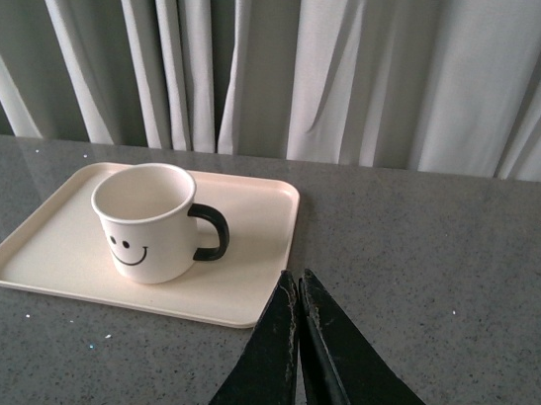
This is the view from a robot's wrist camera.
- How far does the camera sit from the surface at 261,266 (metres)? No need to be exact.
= 0.41
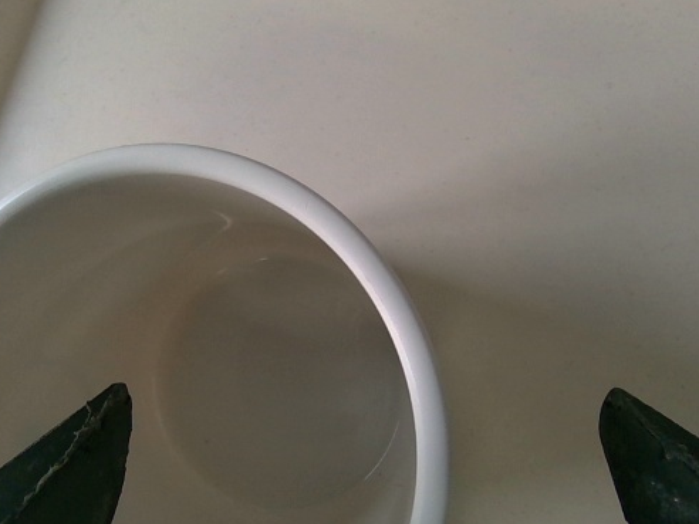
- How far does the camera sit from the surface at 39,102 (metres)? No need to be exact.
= 0.19
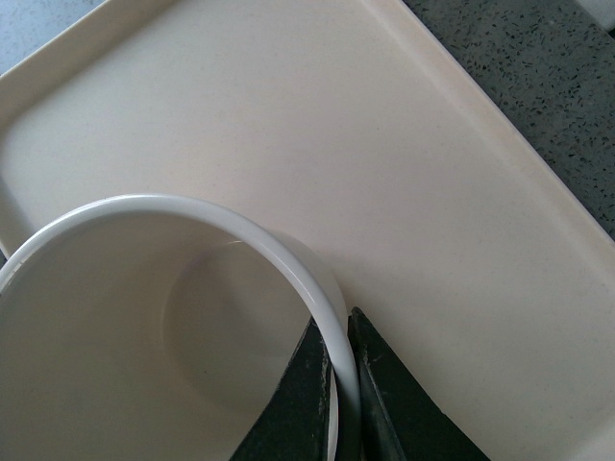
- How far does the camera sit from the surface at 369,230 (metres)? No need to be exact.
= 0.18
